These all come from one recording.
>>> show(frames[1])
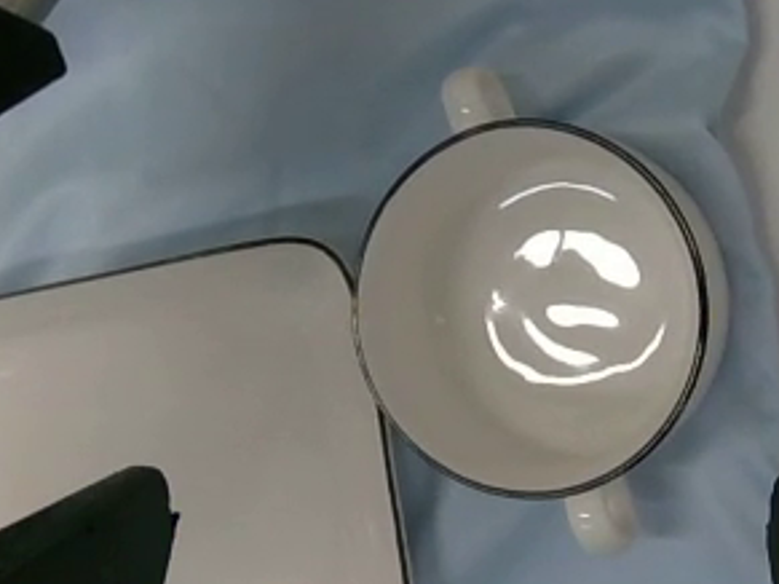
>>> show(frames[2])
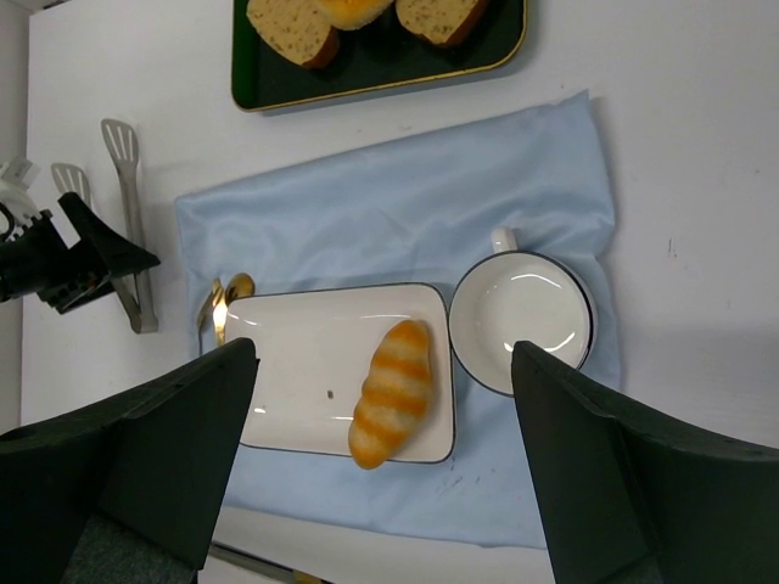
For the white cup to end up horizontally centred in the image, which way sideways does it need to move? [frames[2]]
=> left
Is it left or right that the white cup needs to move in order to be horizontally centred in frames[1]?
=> left
